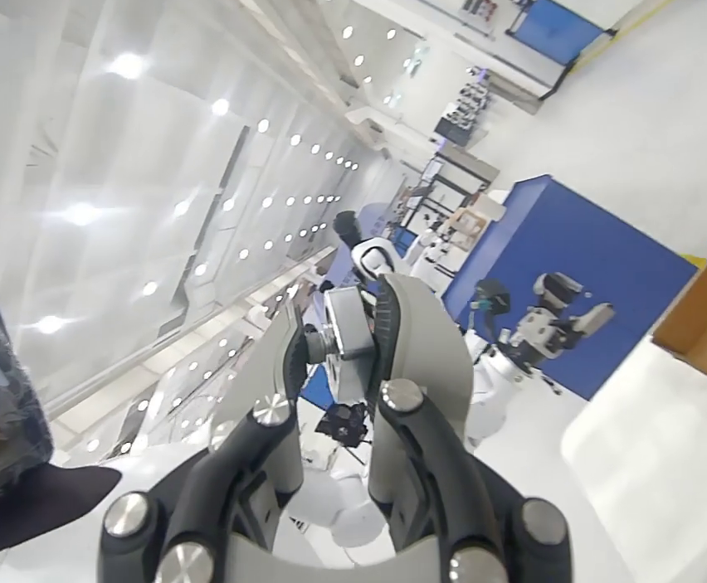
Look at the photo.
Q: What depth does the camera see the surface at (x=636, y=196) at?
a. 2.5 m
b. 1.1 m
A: a
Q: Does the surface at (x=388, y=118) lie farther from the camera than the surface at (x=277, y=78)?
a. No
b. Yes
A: b
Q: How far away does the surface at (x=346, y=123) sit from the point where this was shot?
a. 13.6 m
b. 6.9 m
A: b
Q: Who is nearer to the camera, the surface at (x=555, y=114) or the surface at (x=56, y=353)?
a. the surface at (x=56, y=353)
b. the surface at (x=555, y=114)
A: a
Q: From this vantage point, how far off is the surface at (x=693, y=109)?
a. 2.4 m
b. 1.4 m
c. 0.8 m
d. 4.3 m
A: a
